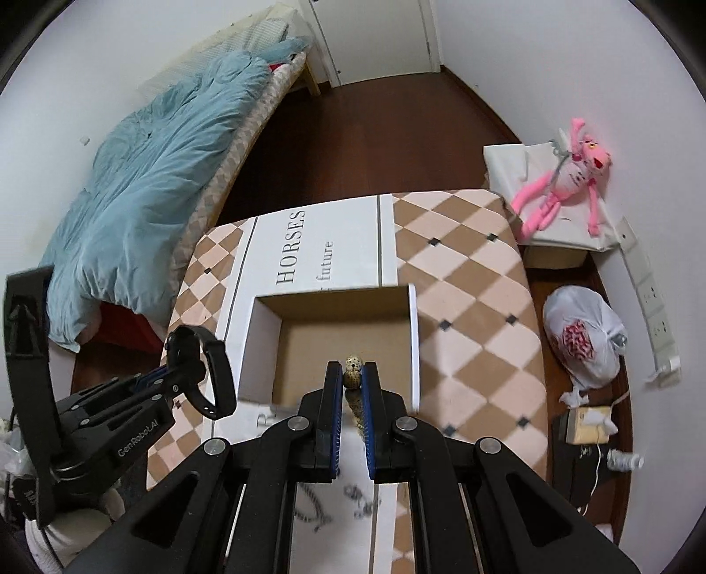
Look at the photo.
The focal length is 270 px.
Question: Work out how far the box near (413, 336) is from the camera's viewpoint.
Answer: 235mm.

Question: Length of the straight line joining point (379, 91) and the box near (413, 336)?
Answer: 2068mm.

Question: At what distance from the camera does point (303, 102) appear?
Answer: 1773mm.

Question: Estimate the distance between the camera and point (308, 235).
Answer: 419mm.

Question: Please tell me the depth of point (379, 91) as seen from the camera.
Answer: 1570mm.

